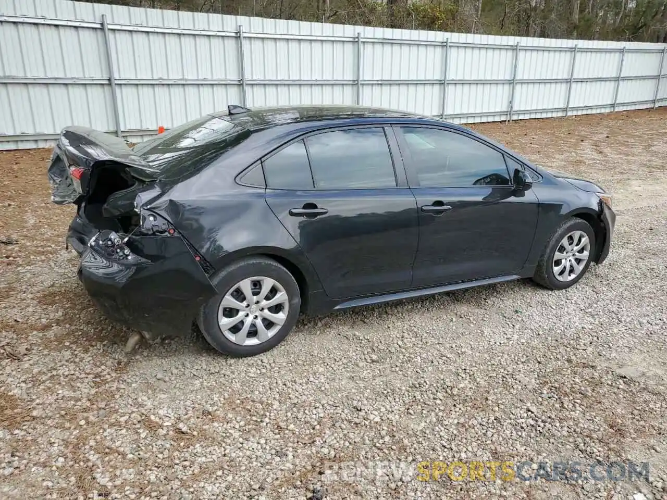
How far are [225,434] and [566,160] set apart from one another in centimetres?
1041

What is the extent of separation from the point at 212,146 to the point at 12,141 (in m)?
7.90

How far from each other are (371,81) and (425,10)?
25.0 ft

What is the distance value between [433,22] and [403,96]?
696 centimetres

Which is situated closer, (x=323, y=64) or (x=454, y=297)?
(x=454, y=297)

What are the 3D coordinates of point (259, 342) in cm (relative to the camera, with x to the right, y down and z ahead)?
(-49, 62, 341)

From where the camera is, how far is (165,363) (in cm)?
334

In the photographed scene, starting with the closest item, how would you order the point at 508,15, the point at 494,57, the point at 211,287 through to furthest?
the point at 211,287 → the point at 494,57 → the point at 508,15

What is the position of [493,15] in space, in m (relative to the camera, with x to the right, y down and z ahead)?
(8.07, -11.83, 25.97)

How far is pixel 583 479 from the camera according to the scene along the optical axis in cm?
252

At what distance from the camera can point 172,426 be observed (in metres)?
2.78

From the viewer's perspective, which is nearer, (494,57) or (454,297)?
(454,297)

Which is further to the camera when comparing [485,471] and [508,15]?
[508,15]

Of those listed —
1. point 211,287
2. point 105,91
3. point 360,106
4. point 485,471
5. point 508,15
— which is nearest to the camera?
point 485,471

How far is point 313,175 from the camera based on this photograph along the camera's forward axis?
3.48 metres

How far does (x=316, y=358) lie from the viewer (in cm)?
350

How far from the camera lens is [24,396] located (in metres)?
2.96

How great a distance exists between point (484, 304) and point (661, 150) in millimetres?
11267

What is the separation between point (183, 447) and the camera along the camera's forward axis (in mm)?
2631

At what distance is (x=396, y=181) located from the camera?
373 cm

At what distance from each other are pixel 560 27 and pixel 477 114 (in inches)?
578

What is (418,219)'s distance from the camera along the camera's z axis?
12.3ft

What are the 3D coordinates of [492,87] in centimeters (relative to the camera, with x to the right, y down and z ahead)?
(485, -496, 1571)
